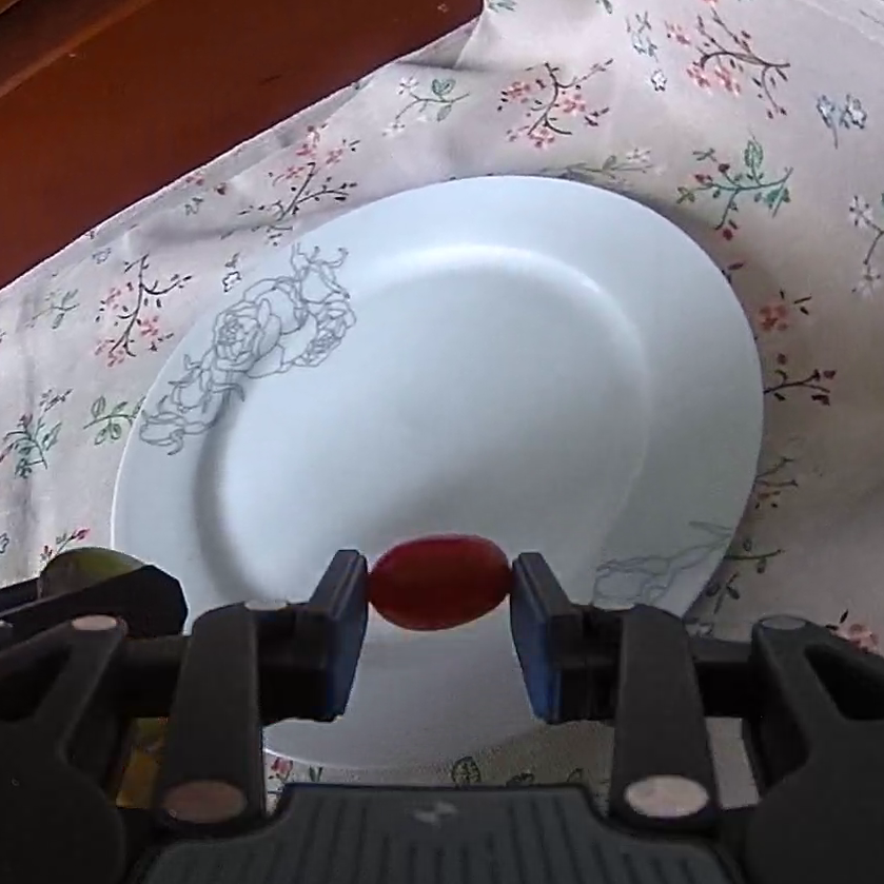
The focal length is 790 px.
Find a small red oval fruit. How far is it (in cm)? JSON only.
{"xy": [440, 582], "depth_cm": 13.5}
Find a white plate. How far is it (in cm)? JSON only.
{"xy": [446, 362], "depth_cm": 24.8}
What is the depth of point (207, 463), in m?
0.256
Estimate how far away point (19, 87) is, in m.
0.305
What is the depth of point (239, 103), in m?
0.350
